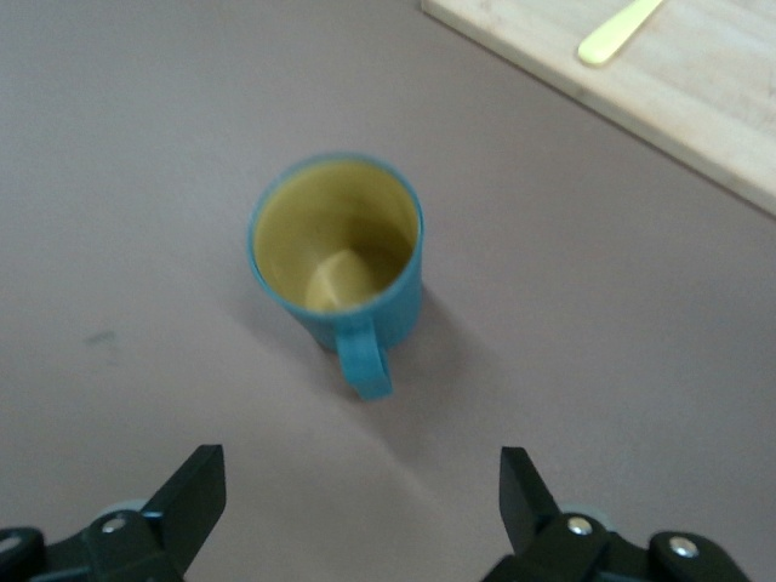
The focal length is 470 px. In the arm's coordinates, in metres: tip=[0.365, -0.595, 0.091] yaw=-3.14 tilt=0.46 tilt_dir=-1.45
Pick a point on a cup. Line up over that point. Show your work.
Cup: pixel (335, 230)
Where the gripper would land: (386, 475)
Error right in the picture ≈ -0.026 m
Error up in the picture ≈ 0.137 m
Picture right, in the arm's axes = (cos(yaw), sin(yaw)) = (cos(-3.14), sin(-3.14)) = (-1.000, -0.002)
Picture up, in the arm's axes = (-sin(yaw), cos(yaw)) = (0.002, -1.000)
Move = error right × picture right + error up × picture up = -0.026 × (-1.000, -0.002) + 0.137 × (0.002, -1.000) = (0.026, -0.137) m
Target = tip + move = (0.365, -0.595) + (0.026, -0.137) = (0.391, -0.732) m
Distance to move = √(0.026² + (-0.137)²) = 0.139 m
Lined up before moving (within 0.02 m)? 0.139 ≥ 0.02, so no
